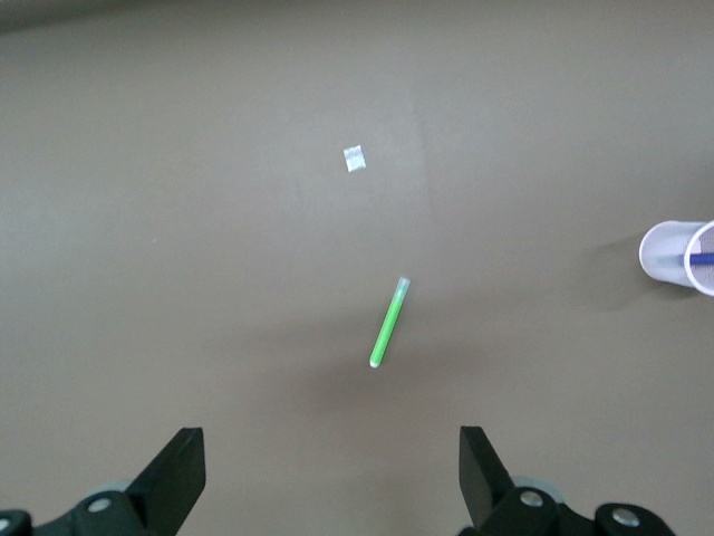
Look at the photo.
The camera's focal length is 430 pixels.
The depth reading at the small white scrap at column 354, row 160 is 0.584 m.
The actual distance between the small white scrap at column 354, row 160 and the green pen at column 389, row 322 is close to 0.226 m.
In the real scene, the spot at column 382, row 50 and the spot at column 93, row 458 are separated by 0.725 m, point to point.
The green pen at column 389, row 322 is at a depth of 0.599 m.
